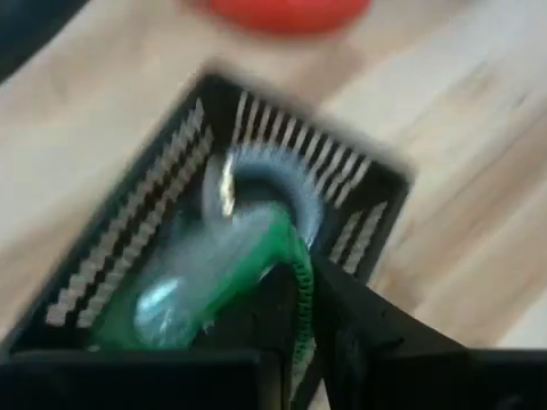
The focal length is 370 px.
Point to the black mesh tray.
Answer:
(132, 228)

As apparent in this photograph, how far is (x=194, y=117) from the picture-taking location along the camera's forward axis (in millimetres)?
180

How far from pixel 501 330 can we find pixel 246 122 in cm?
19.0

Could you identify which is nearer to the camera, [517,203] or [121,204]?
[121,204]

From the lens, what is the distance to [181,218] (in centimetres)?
19.7

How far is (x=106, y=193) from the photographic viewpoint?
0.214 metres

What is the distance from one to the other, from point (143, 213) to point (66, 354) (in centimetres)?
14.9

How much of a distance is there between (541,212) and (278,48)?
209 millimetres

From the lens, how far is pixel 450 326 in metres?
0.213

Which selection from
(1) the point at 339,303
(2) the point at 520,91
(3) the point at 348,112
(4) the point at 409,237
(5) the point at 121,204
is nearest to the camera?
(1) the point at 339,303

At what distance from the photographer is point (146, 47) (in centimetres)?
24.6

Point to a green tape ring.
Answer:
(245, 268)

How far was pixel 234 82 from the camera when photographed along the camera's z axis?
0.178 m

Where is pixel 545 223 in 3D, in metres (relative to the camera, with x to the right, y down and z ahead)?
(0.178, 0.012, 0.240)

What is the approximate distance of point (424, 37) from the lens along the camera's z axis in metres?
0.276

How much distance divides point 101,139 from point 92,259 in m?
0.092

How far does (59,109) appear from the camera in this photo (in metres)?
0.226

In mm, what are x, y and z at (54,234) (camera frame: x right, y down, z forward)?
(-123, 16, 204)

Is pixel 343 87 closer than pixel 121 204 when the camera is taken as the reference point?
No
